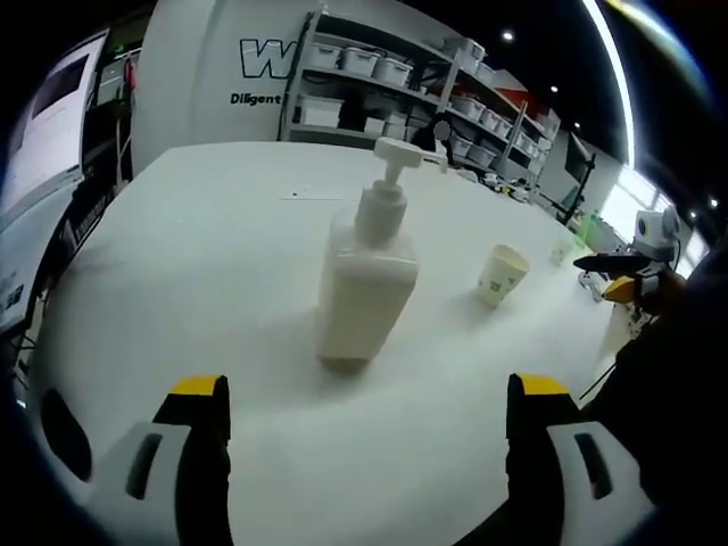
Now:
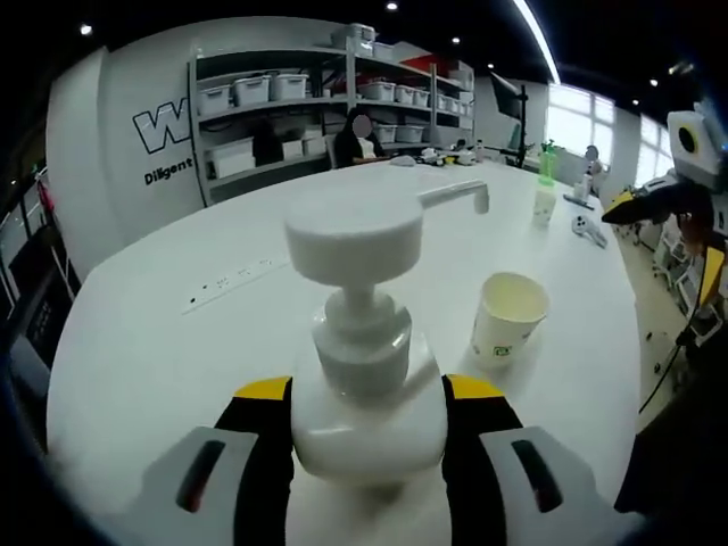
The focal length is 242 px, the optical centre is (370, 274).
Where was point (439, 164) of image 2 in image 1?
[496, 190]
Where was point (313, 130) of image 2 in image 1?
[398, 117]
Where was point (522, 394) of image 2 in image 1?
[500, 327]
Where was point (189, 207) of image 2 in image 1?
[264, 137]
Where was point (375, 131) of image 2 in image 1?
[452, 140]
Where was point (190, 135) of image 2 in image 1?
[288, 77]
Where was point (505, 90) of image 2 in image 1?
[577, 151]
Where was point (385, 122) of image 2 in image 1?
[463, 135]
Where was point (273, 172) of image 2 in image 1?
[351, 138]
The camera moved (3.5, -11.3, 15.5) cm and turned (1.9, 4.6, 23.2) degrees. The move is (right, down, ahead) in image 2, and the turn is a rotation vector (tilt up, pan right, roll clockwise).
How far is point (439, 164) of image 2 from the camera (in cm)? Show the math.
Same point in image 1: (496, 190)
Lens distortion: too large to triangulate
Estimated depth ≈ 126.2 cm
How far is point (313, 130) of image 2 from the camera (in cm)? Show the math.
Same point in image 1: (398, 117)
Lens distortion: too large to triangulate
Estimated depth ≈ 230.5 cm
